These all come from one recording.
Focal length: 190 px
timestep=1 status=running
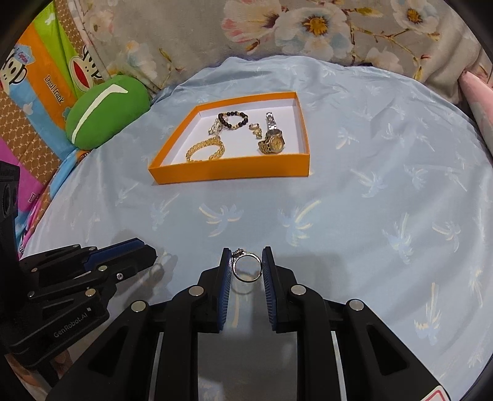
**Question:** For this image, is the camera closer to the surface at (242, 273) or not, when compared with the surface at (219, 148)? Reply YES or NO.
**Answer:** YES

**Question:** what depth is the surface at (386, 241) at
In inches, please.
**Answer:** 5 in

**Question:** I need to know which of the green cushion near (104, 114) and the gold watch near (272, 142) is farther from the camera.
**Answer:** the green cushion

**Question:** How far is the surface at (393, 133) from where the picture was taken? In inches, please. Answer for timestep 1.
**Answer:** 9 in

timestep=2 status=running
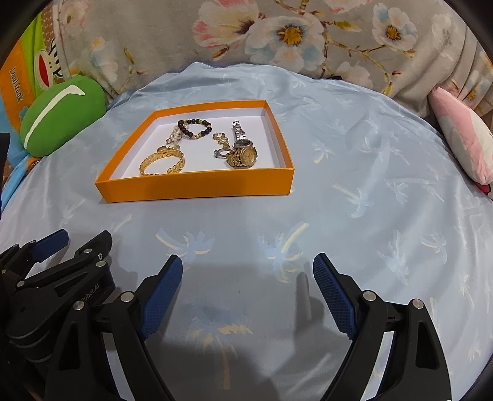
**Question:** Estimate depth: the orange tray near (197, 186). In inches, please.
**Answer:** 7 in

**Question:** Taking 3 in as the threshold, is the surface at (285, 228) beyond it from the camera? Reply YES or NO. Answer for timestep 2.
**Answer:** YES

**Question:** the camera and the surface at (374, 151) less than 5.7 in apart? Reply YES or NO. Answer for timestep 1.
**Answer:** NO

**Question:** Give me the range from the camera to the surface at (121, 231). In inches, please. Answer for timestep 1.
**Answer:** 8 in

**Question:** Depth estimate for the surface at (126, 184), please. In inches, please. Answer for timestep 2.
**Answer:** 6 in

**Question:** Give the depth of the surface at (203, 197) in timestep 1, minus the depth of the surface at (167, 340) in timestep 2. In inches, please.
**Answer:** 5 in

